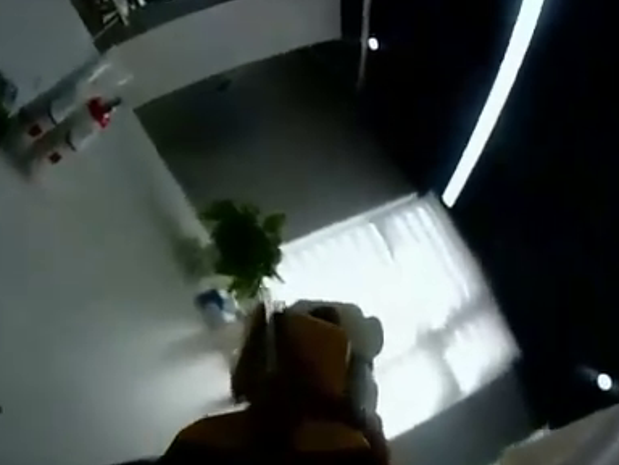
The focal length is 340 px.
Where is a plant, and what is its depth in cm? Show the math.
Pixel: (247, 238)
Opposite edges: (236, 297), (244, 203)
Size in pixels = √((244 − 236)² + (297 − 203)²) = 94 px
Real size ≈ 35.4 cm
Depth = focal length × real size ÷ size in pixels = 340 × 35.4 ÷ 94 = 128.0 cm
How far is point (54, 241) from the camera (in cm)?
39.0
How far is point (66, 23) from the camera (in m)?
0.625
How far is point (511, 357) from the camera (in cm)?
225.1
